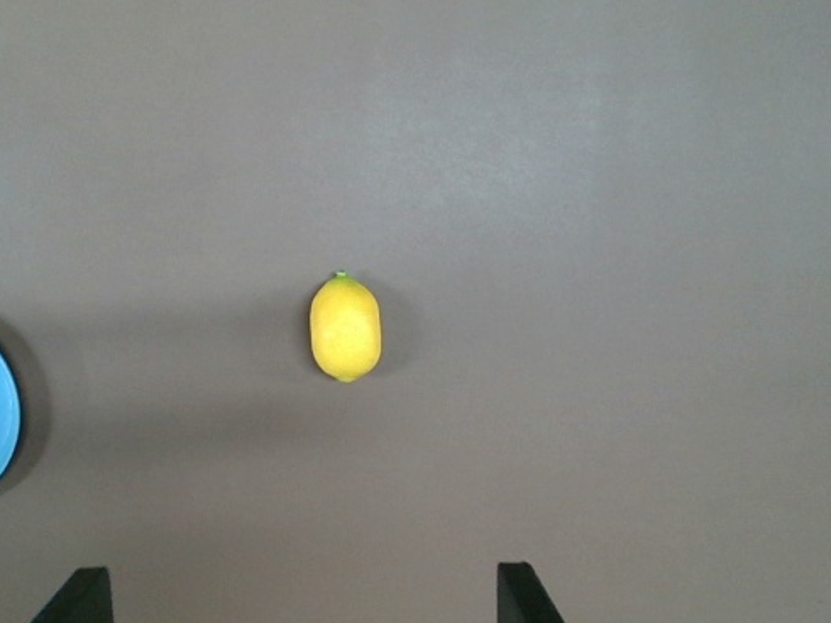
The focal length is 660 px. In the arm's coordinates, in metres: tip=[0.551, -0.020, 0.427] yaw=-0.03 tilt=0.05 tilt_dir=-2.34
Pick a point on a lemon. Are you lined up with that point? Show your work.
Lemon: at (347, 339)
Where the gripper would land: (348, 336)
Offset right in the picture ≈ 0.000 m
Offset up in the picture ≈ -0.002 m
Picture right, in the arm's axes = (cos(yaw), sin(yaw)) = (cos(-0.03), sin(-0.03)) = (1.000, -0.030)
Picture up, in the arm's axes = (-sin(yaw), cos(yaw)) = (0.030, 1.000)
Move = offset right × picture right + offset up × picture up = 0.000 × (1.000, -0.030) + (-0.002) × (0.030, 1.000) = (0.000, -0.002) m
New position = tip + move = (0.551, -0.020) + (0.000, -0.002) = (0.551, -0.022) m
Distance to move = √(0.000² + (-0.002)²) = 0.002 m
Lined up (within 0.02 m)? 0.002 < 0.02, so yes
